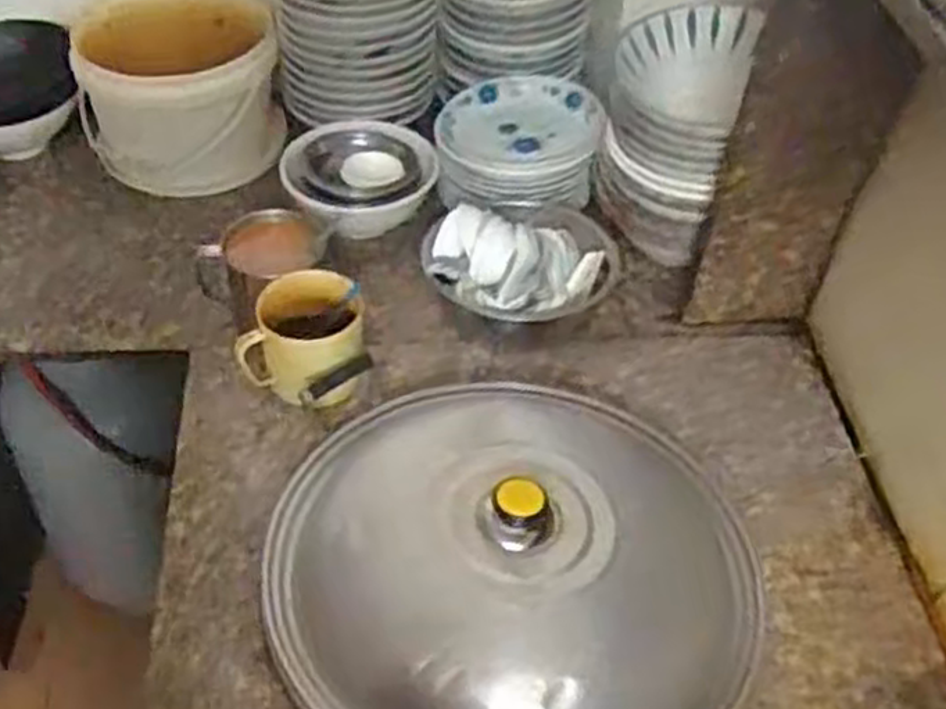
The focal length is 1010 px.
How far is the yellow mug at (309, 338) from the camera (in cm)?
95.6
